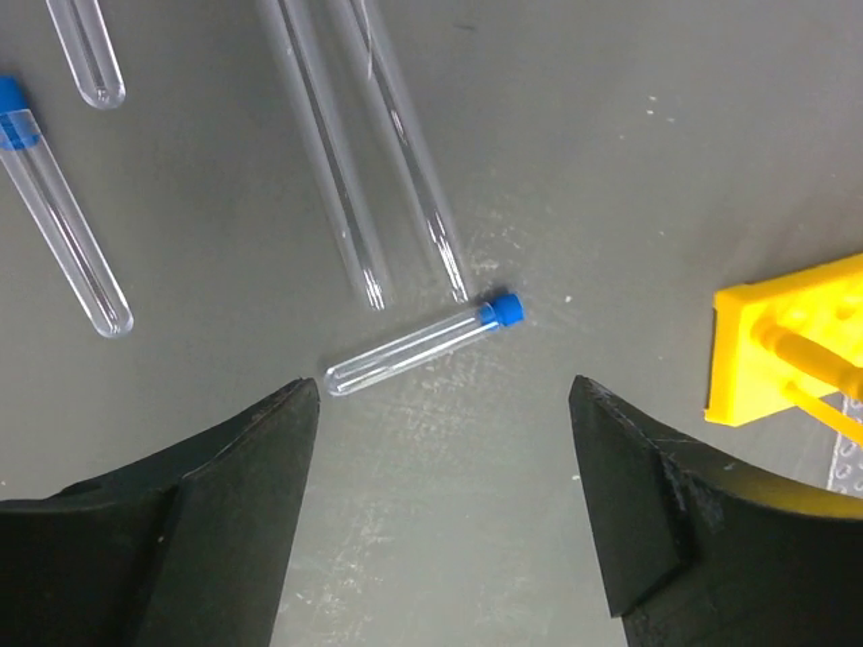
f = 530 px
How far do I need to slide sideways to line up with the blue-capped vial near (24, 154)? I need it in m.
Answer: left by 0.129
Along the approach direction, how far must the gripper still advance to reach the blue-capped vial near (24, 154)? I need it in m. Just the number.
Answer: 0.061
